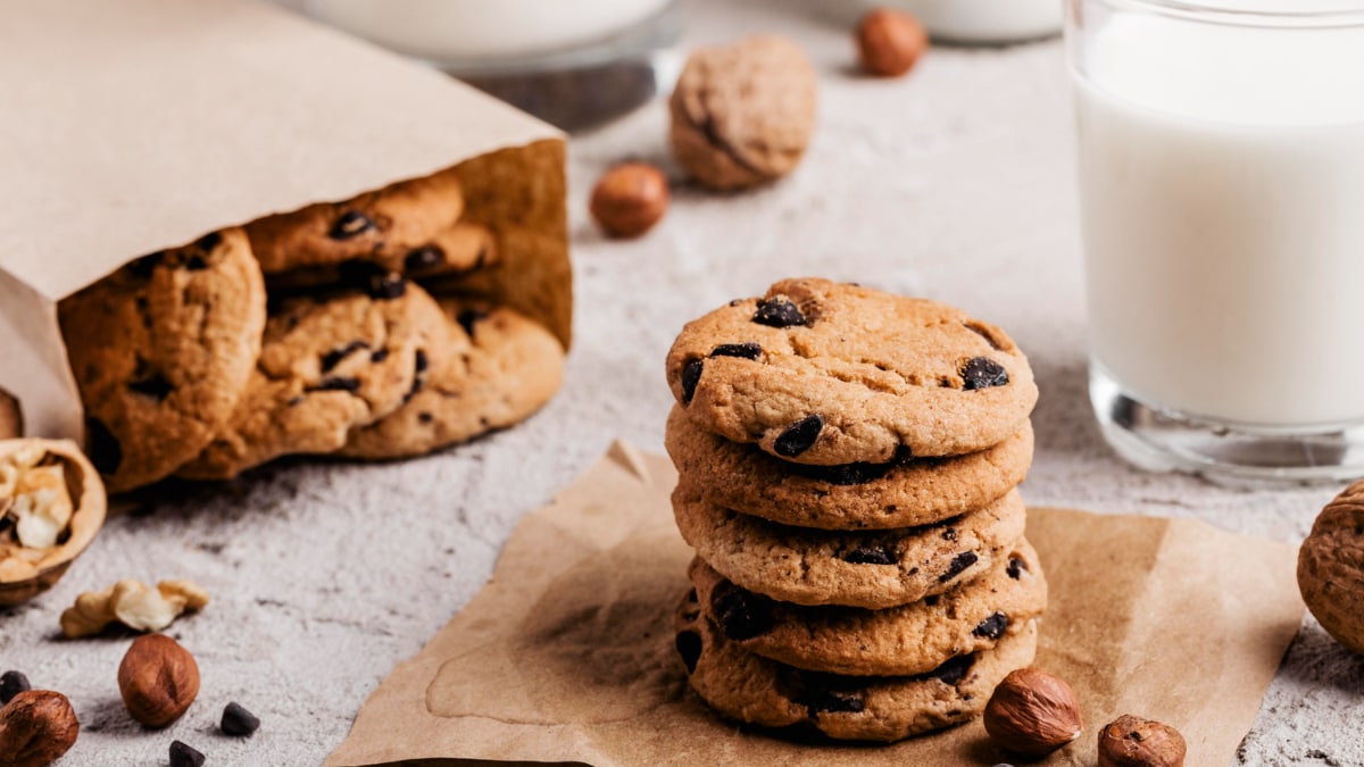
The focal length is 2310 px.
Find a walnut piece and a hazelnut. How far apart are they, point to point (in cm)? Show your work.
Walnut piece: at (132, 606), depth ≈ 40.5 cm
Hazelnut: at (157, 680), depth ≈ 37.9 cm
Gap across the image ≈ 1.4 cm
Depth gap = 40.5 - 37.9 = 2.6 cm
Straight-line distance = sqrt(gap across the image^2 + depth gap^2) = sqrt(1.4^2 + 2.6^2) = 3.0 cm
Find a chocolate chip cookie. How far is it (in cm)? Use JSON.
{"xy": [850, 374], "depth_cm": 36.2}
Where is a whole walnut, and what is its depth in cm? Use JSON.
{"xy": [743, 113], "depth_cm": 56.1}
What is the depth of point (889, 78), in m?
0.640
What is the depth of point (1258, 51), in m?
0.402
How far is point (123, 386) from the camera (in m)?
0.430
